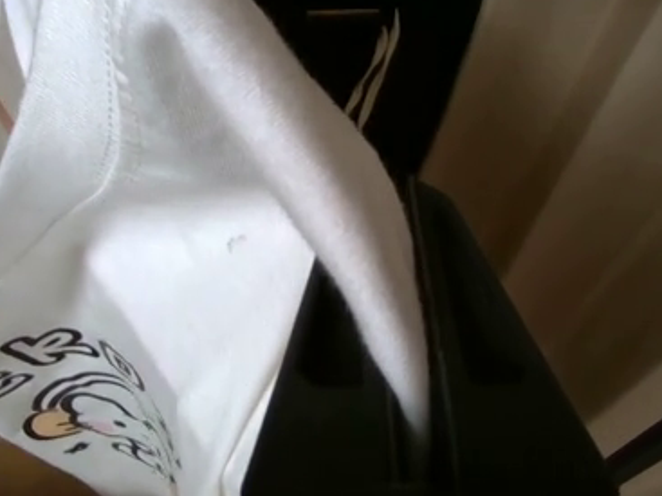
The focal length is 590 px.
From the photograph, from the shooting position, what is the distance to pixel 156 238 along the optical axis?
0.513ft

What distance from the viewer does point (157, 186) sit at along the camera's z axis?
14.2 cm

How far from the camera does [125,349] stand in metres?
0.188

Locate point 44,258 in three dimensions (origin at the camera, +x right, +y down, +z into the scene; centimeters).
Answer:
(-8.5, 0.3, 17.3)

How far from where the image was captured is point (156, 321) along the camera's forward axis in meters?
0.170

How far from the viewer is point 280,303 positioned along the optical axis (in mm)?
139

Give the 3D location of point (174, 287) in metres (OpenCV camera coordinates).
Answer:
(-0.043, 0.011, 0.161)

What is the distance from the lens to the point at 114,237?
0.532ft

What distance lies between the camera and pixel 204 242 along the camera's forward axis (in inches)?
5.91

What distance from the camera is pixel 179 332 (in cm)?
16.6

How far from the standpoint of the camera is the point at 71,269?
0.577 feet
